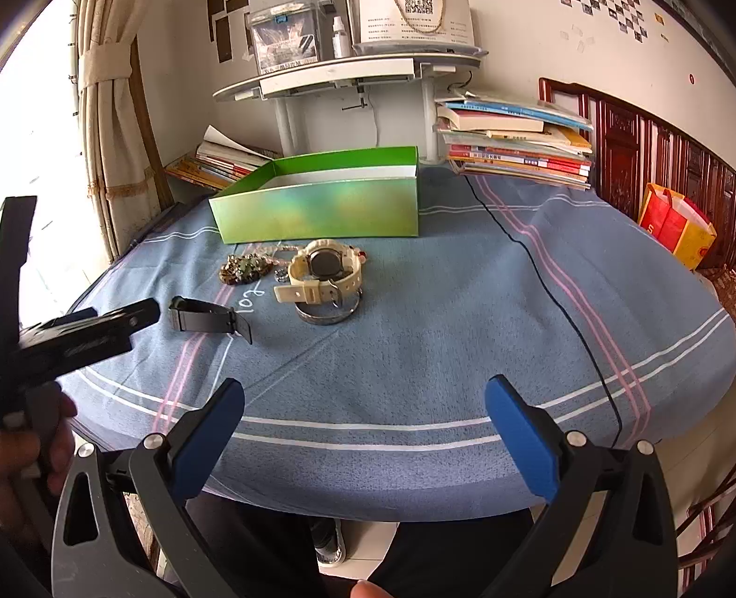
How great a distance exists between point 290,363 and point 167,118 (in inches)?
29.46

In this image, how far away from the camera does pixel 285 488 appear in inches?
5.40

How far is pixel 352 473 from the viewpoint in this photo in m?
0.14

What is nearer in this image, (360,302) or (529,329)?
(529,329)

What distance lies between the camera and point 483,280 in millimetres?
254

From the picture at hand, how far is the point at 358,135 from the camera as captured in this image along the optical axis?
25.74 inches

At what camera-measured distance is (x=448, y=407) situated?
165 millimetres

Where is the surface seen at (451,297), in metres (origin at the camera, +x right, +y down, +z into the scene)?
(0.072, -0.001, 0.243)

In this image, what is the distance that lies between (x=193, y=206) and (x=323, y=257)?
525 millimetres

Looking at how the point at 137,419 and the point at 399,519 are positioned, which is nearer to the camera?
the point at 399,519

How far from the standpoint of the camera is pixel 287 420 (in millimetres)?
167

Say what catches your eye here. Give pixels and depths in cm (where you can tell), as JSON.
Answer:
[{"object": "white watch", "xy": [323, 273]}, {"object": "metal bangle", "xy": [328, 313]}, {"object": "blue striped cloth", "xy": [417, 348], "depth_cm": 20.3}, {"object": "green box", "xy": [319, 213], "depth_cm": 32.6}]

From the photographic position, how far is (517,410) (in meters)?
0.08

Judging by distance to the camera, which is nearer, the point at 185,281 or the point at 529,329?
the point at 529,329

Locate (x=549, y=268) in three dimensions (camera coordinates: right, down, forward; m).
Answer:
(0.190, -0.031, 0.257)

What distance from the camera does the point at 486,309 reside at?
0.740ft

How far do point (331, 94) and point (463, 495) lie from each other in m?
0.78

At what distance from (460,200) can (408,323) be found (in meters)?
0.27
